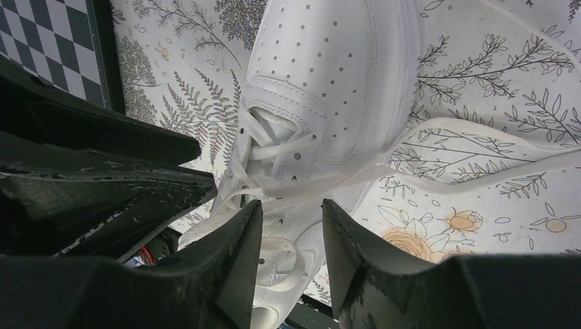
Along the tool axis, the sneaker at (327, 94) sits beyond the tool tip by 41 millimeters.
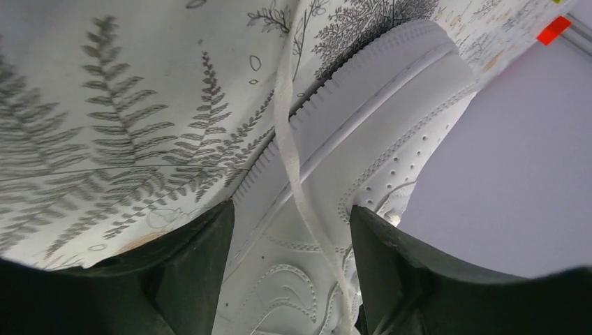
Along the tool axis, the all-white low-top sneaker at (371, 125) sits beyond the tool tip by 25 millimeters.
